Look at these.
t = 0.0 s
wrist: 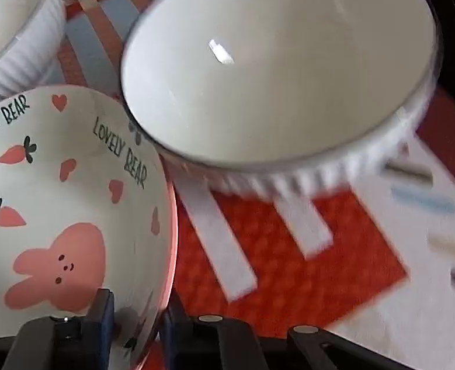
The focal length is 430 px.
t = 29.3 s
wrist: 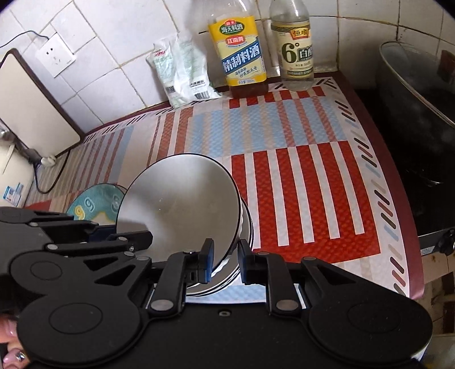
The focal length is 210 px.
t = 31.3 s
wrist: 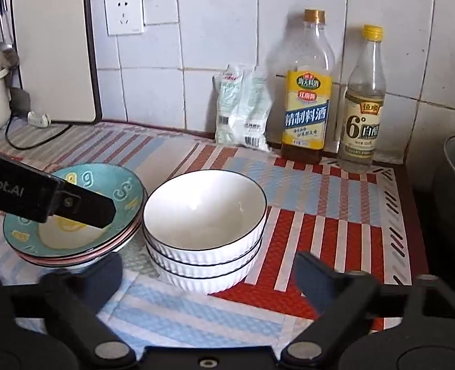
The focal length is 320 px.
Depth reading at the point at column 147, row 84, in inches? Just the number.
25.7

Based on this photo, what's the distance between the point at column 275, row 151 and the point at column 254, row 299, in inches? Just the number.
13.0

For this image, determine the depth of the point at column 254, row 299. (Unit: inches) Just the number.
13.1

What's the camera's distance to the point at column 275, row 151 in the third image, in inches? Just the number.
23.7

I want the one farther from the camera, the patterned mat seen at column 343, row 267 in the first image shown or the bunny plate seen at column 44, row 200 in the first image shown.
bunny plate

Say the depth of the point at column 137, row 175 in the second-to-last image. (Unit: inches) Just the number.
14.1

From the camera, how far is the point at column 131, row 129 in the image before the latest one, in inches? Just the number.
16.9

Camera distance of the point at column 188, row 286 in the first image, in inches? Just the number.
6.8

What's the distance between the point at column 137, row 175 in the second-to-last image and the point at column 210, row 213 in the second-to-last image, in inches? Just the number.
9.7

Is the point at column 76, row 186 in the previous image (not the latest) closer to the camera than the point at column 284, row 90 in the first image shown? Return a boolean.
false

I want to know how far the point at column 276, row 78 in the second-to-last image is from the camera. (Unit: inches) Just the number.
15.0

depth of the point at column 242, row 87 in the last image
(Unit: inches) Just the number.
22.7

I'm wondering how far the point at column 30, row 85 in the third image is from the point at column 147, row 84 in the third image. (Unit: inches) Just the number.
13.5

